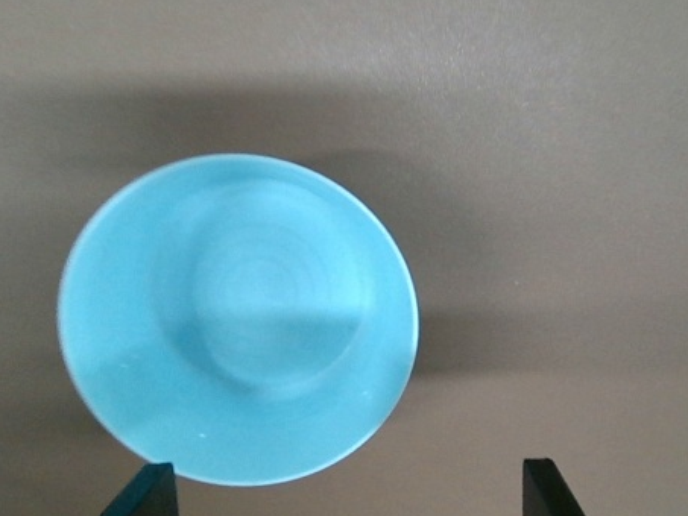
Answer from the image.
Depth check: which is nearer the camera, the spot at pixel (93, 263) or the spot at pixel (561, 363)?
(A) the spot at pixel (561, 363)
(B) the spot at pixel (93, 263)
B
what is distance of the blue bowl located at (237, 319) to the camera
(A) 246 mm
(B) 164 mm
A
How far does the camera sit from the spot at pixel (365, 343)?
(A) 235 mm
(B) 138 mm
A
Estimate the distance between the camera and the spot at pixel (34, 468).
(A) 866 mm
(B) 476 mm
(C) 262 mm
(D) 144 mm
C
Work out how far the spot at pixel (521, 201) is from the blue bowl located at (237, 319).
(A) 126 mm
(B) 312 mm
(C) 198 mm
A
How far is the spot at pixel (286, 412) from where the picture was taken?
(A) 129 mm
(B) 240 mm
B
